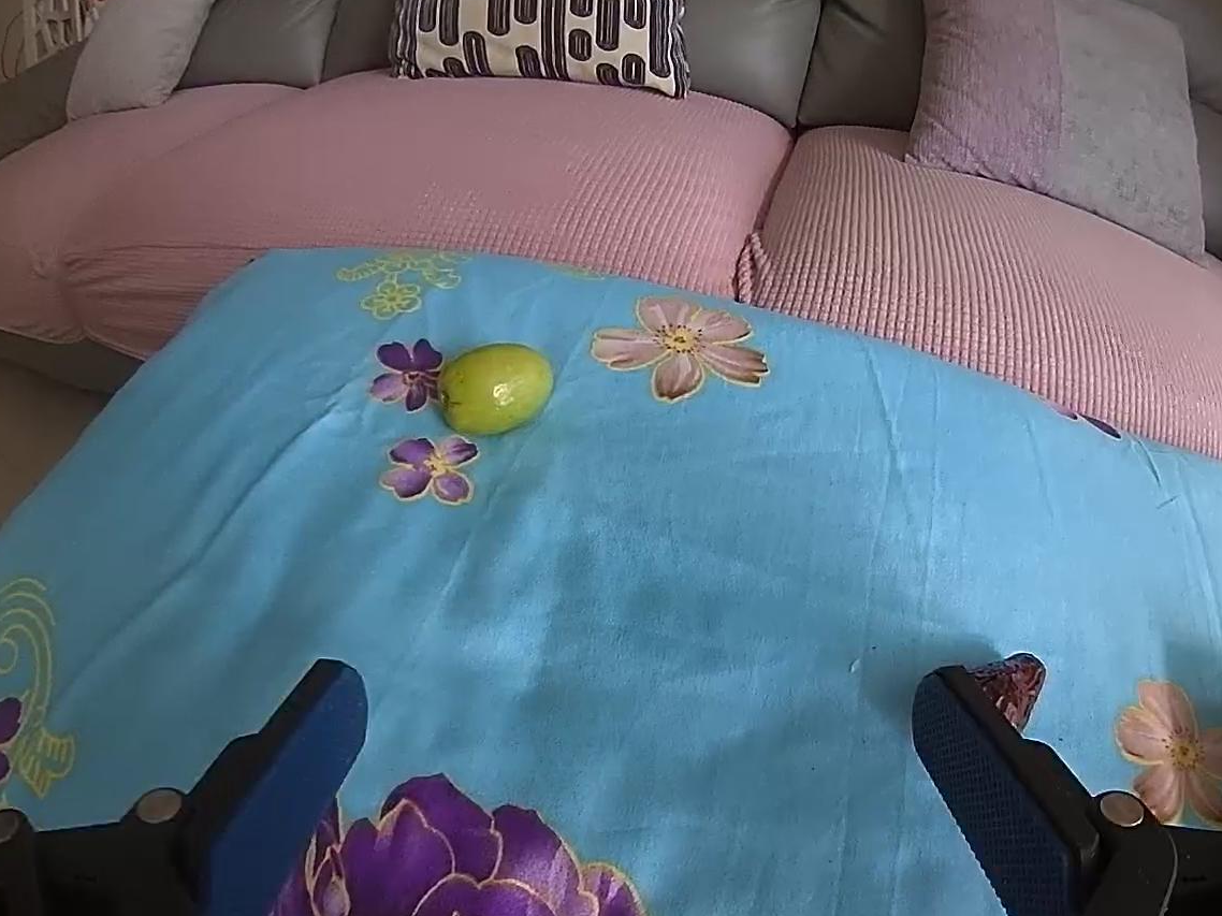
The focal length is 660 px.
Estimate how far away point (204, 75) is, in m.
0.847
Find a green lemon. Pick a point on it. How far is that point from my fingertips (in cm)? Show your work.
Where the fingertips would meet: at (633, 644), depth: about 13.1 cm
Green lemon: at (494, 387), depth: about 27.0 cm
Ahead = object depth - fingertip depth = 27.0 - 13.1 = 13.9 cm
Right of the fingertips: about -5.8 cm
Down from the fingertips: about -7.1 cm
Distance = sqrt(ahead^2 + right^2 + down^2) = sqrt(13.9^2 + (-5.8)^2 + (-7.1)^2) = 16.7 cm
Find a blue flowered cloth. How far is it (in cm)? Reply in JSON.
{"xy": [637, 846], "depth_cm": 17.2}
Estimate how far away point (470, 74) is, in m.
0.670
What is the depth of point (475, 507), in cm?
25.6
